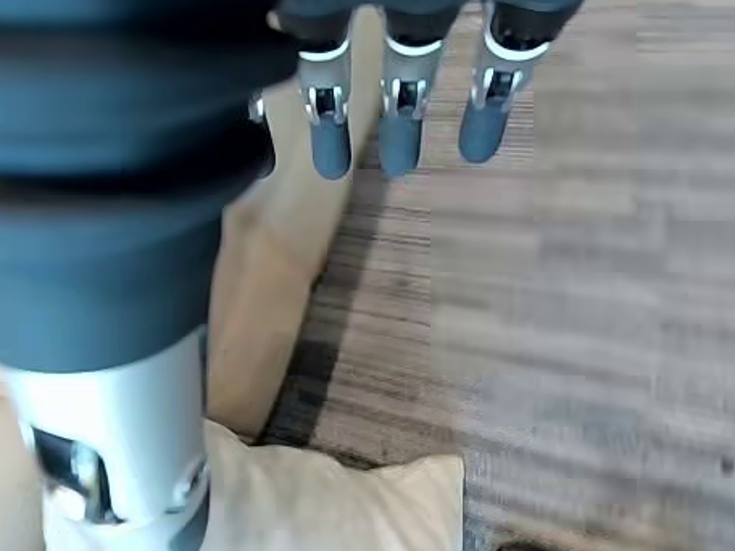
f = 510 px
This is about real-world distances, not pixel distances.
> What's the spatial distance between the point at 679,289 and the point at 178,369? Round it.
27 in
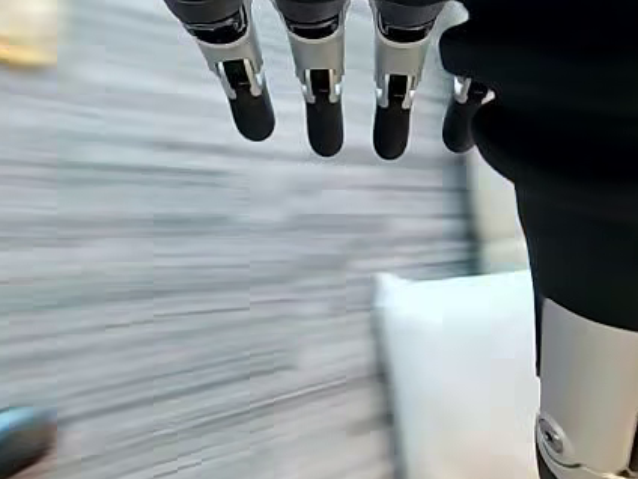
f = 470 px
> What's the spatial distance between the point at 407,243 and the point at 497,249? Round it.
8 in
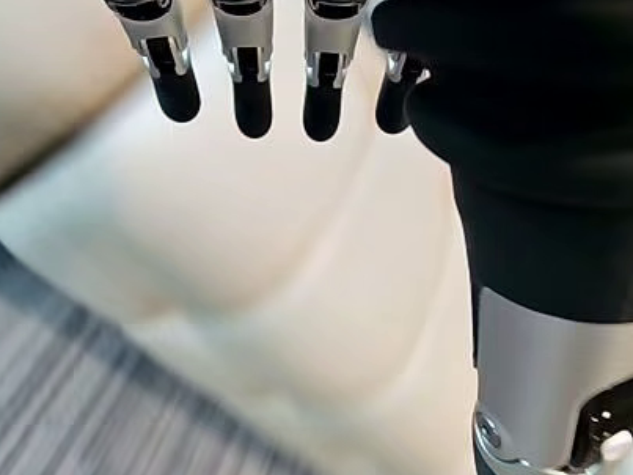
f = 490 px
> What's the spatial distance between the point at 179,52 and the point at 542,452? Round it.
5 in
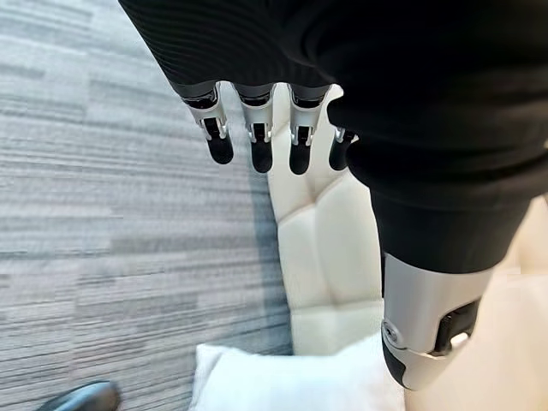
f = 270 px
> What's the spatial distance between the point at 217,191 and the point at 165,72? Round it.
23 in
